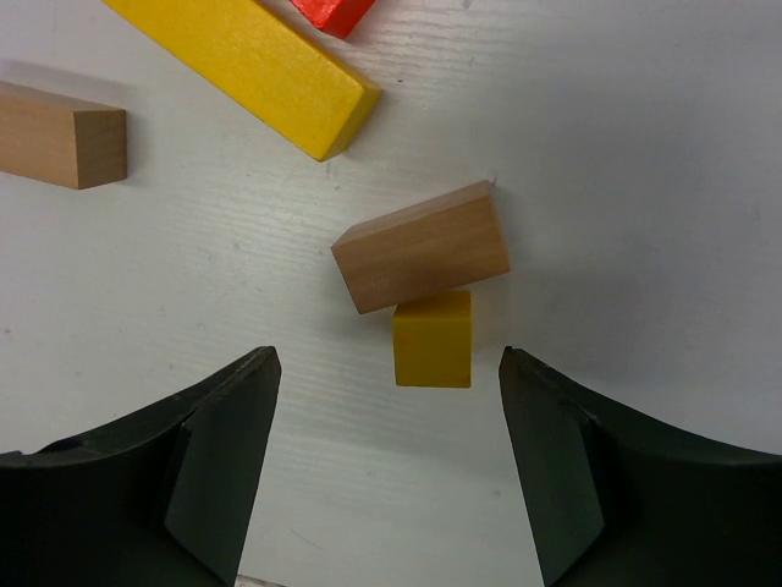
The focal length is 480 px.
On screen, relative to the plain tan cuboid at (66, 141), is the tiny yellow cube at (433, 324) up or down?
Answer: down
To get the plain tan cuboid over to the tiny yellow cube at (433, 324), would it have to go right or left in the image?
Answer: right
